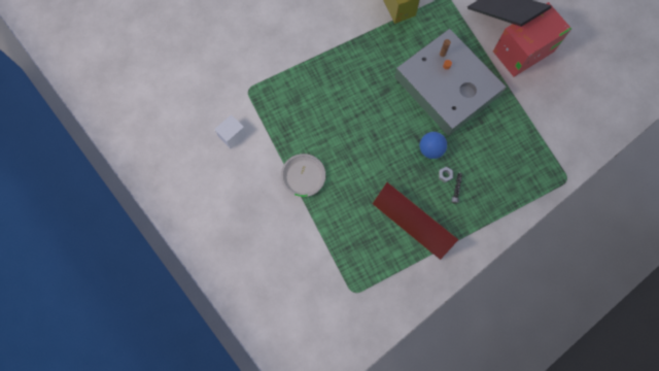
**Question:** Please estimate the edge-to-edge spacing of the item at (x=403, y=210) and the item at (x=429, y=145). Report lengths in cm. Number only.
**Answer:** 7

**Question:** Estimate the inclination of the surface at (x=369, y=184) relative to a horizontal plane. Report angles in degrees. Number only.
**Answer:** 0

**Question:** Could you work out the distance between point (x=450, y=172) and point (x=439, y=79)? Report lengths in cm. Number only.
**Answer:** 14

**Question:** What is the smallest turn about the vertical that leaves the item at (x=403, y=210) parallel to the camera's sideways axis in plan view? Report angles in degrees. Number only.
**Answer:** 41

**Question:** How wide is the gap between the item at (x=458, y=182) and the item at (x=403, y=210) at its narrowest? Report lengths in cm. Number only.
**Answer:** 5

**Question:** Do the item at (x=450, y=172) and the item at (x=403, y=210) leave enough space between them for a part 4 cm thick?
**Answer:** Yes

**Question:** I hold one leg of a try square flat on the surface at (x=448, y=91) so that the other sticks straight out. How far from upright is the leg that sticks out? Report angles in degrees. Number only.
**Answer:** 0

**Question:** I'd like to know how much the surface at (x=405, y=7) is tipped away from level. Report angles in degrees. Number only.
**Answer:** 89

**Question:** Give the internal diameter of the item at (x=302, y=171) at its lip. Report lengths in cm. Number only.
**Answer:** 6

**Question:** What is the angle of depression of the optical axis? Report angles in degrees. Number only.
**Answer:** 74

